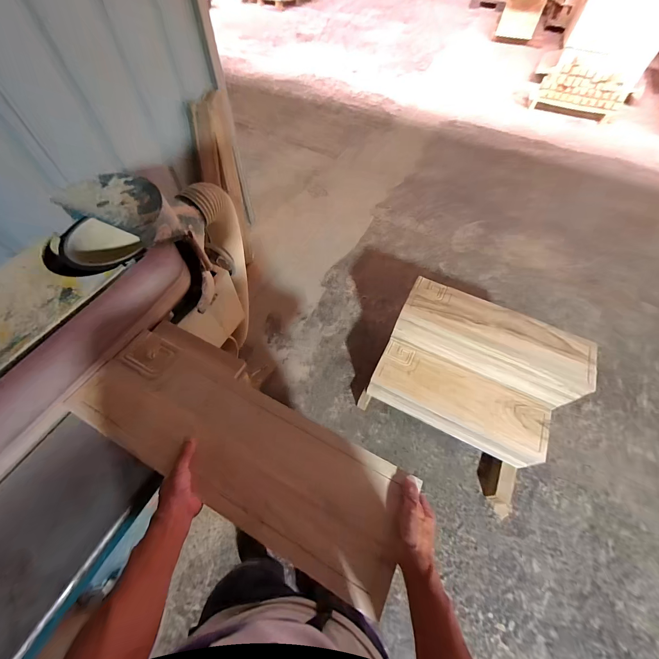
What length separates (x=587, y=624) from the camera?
97.7 centimetres

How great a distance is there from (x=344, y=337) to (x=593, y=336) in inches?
53.93

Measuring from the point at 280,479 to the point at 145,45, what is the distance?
1741 millimetres

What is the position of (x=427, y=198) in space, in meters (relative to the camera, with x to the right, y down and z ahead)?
(0.805, -1.074, 2.382)

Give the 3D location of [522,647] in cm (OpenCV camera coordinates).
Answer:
(64.3, 105.7, 96.4)

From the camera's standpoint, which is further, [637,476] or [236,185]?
[236,185]

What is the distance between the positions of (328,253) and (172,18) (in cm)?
132.7

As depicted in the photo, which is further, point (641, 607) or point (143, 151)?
point (143, 151)

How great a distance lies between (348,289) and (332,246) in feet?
1.384

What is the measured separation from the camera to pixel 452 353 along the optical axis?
1.205 m

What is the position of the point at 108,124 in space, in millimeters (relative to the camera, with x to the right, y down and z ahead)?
(-917, -849, 1203)

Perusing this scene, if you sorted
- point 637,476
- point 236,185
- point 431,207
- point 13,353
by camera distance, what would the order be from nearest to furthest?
1. point 13,353
2. point 637,476
3. point 236,185
4. point 431,207

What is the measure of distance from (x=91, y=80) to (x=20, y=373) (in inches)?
48.50

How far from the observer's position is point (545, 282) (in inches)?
70.40

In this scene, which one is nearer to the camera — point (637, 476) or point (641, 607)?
point (641, 607)

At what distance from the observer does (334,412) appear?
1.427 meters

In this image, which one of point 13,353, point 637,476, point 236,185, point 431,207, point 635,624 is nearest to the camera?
point 13,353

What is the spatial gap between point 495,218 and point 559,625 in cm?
232.9

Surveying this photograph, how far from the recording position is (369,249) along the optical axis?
2079 millimetres

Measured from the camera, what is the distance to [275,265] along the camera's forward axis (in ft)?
6.617

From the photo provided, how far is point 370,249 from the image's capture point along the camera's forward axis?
6.818ft

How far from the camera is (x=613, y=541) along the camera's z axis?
1.088 meters

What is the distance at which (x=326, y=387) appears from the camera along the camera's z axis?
1509 mm
